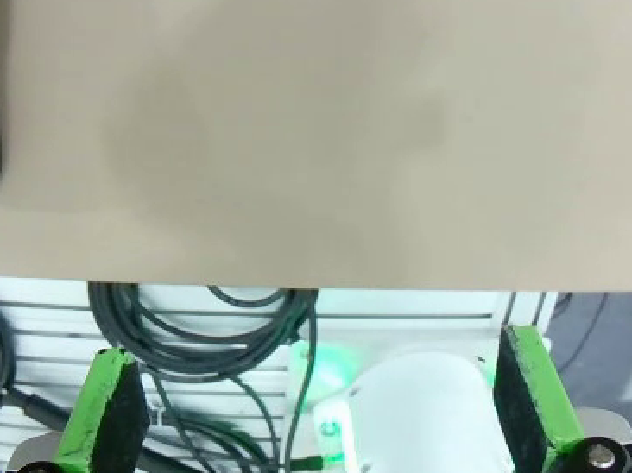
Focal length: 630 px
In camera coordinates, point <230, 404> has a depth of 55.9cm.
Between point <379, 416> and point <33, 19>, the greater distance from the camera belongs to point <379, 416>.
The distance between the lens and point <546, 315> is 55.1cm.
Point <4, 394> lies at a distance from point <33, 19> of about 38.5cm.
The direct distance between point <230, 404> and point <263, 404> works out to 3.0cm.
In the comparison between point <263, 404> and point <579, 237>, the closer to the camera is point <579, 237>.
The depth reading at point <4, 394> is 50.7cm.
